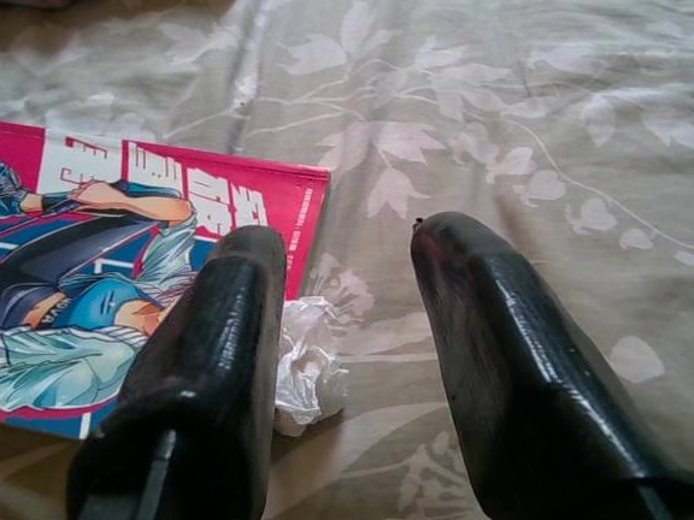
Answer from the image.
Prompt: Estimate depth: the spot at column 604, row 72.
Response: 30.2 centimetres

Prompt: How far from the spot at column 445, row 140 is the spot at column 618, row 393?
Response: 22.8 centimetres

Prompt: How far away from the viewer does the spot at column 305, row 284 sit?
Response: 22.4 centimetres

